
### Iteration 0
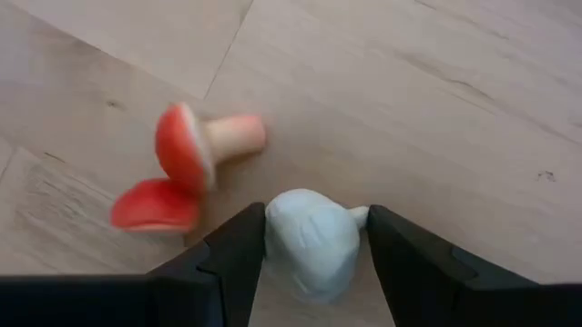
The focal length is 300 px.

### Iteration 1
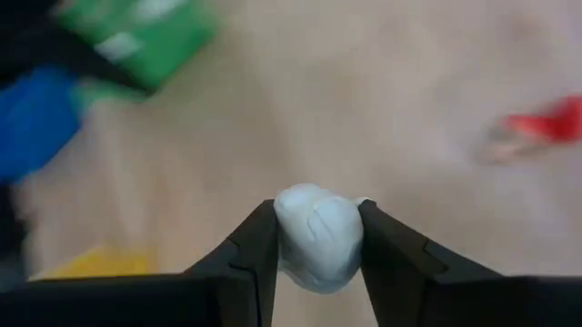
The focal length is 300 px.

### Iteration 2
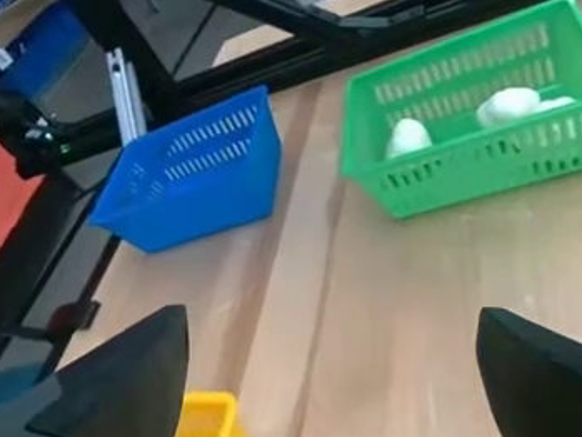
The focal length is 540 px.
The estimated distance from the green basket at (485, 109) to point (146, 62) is 0.377 metres.
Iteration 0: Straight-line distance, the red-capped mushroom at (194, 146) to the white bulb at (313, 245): 0.046 metres.
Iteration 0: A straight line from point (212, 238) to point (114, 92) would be 0.076 metres long.
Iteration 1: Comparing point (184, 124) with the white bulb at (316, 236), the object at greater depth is point (184, 124).
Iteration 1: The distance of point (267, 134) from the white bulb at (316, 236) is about 0.191 metres.
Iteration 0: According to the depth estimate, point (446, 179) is 0.109 metres from the camera.
